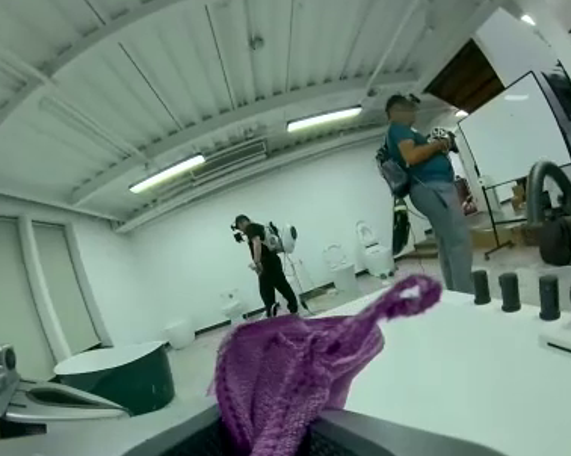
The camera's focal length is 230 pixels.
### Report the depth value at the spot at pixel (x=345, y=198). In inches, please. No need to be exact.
186 inches

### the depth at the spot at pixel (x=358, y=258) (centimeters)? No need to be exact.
457 centimeters

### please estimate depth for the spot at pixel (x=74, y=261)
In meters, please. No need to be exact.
2.83 meters

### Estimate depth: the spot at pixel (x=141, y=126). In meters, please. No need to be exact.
2.57 meters

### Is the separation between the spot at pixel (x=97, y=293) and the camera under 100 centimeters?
no

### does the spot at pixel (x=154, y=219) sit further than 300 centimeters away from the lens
yes

